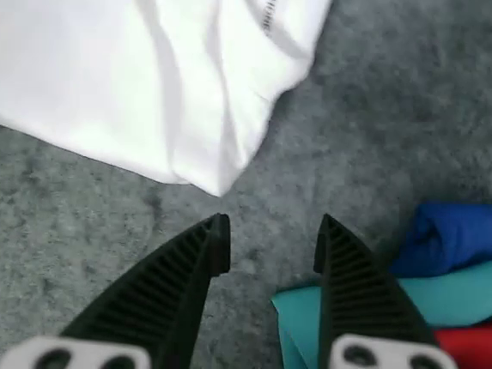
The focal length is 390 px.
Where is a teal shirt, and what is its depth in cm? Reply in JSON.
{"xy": [454, 295], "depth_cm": 17.3}
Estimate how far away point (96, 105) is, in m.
0.145
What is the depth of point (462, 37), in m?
0.182
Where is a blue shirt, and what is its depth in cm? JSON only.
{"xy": [463, 235], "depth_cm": 17.5}
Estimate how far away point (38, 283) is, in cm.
20.9
